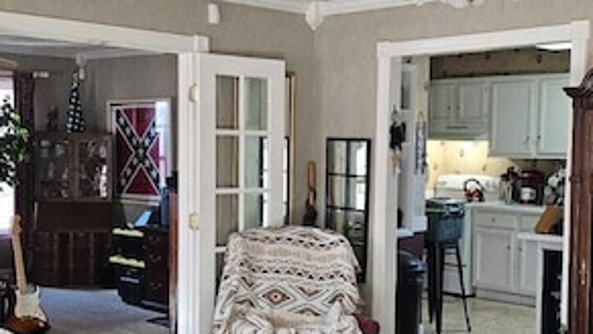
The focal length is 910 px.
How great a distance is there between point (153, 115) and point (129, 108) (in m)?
0.38

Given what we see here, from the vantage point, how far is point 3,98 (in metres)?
9.37

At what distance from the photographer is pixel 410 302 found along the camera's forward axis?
230 inches

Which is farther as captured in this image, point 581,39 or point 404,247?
point 404,247

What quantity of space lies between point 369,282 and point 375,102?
3.72 feet

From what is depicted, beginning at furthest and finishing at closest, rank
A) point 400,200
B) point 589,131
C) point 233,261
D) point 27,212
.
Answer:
point 27,212 → point 400,200 → point 233,261 → point 589,131

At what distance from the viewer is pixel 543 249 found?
6.24 meters

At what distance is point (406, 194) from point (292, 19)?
4.87 feet

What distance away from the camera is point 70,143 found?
30.1 ft

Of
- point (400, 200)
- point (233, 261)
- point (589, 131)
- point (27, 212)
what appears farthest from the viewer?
point (27, 212)

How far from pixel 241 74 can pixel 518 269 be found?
13.4ft

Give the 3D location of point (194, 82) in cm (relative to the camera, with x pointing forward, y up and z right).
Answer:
(528, 48, -58)

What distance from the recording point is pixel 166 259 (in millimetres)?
7744

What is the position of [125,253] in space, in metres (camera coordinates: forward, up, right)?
(8.33, -0.80, -1.56)

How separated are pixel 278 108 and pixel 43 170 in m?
4.35

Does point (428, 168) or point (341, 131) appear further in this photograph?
point (428, 168)

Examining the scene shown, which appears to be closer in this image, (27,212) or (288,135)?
(288,135)

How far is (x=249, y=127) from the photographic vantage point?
5557 mm

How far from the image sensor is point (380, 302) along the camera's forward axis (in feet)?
18.6

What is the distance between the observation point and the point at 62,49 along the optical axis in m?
9.12

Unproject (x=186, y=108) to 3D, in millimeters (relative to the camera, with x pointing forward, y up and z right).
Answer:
(5302, 332, -633)

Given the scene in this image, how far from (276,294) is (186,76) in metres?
1.37

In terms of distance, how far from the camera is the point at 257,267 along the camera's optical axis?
5206mm
